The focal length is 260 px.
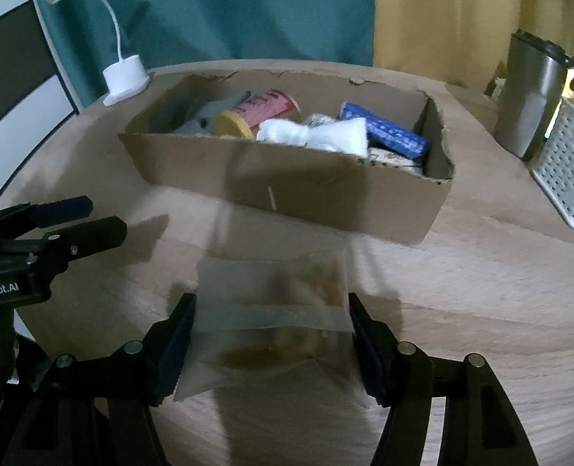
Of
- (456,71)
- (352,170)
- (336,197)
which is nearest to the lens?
(352,170)

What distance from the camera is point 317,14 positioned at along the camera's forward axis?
0.34 meters

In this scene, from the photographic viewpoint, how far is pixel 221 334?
0.09 m

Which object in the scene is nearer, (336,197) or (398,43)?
(336,197)

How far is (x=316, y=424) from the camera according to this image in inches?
4.44

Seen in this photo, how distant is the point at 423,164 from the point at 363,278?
103 millimetres

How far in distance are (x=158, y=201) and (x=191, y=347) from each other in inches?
6.69

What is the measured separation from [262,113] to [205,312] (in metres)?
0.16

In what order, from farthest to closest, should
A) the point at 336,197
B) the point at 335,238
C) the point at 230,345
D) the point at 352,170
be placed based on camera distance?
the point at 335,238 → the point at 336,197 → the point at 352,170 → the point at 230,345

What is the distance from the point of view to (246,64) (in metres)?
0.43

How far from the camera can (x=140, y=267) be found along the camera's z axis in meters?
0.18

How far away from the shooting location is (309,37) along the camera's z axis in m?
0.39

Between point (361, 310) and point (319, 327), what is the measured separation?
0.02 meters

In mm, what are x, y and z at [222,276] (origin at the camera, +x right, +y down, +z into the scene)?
(-29, 20, 113)

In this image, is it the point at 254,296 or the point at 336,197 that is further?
the point at 336,197

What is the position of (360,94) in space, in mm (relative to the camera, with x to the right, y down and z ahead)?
(68, -125, 204)

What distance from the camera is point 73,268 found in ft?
0.59

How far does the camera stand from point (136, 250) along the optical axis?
189 millimetres

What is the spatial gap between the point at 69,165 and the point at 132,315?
31.4 centimetres

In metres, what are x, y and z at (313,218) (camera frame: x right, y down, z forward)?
(0.019, -0.011, 0.186)

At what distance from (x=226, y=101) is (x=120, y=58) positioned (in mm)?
405

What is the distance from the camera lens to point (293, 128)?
16.7cm

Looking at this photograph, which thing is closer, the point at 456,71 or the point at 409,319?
the point at 409,319
